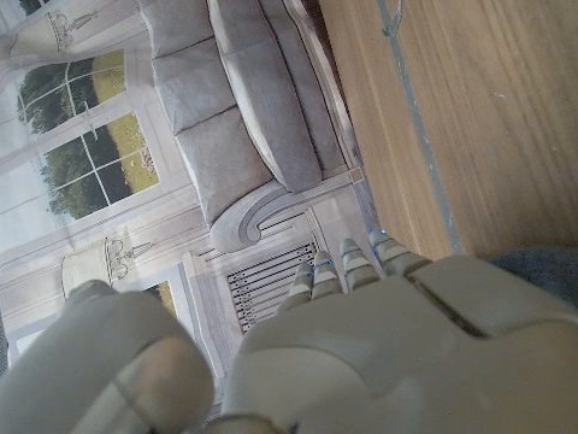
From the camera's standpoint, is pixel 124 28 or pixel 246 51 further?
pixel 124 28

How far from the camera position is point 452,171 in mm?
236

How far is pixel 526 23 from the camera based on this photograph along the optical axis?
0.140 m

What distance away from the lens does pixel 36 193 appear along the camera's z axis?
0.585 meters

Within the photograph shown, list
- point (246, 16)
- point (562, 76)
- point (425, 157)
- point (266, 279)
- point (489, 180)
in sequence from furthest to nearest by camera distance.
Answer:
point (246, 16) > point (266, 279) > point (425, 157) > point (489, 180) > point (562, 76)

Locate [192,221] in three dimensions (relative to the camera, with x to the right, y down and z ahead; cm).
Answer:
(-20.9, 0.9, 56.8)

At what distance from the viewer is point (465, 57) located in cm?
18.8

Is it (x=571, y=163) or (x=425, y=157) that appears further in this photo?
(x=425, y=157)

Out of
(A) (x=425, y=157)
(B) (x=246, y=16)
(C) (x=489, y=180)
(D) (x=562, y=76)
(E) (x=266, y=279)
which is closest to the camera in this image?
(D) (x=562, y=76)

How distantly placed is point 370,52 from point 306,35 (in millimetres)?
273

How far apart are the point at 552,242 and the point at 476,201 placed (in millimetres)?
64

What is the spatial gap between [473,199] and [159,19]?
75.0 centimetres

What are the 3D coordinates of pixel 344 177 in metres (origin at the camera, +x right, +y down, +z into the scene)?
(0.112, -0.072, 0.549)

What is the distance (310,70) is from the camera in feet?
1.837

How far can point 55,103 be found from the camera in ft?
1.940

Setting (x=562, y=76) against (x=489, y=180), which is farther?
(x=489, y=180)

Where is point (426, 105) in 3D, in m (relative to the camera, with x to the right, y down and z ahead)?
(0.125, -0.093, 0.251)

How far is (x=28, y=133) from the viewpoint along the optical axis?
0.596 m

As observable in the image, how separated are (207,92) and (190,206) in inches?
8.81

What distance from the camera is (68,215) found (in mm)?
585

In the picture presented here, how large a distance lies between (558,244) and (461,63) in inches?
4.83

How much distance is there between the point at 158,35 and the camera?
637 millimetres

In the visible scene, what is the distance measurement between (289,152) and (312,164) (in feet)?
0.173
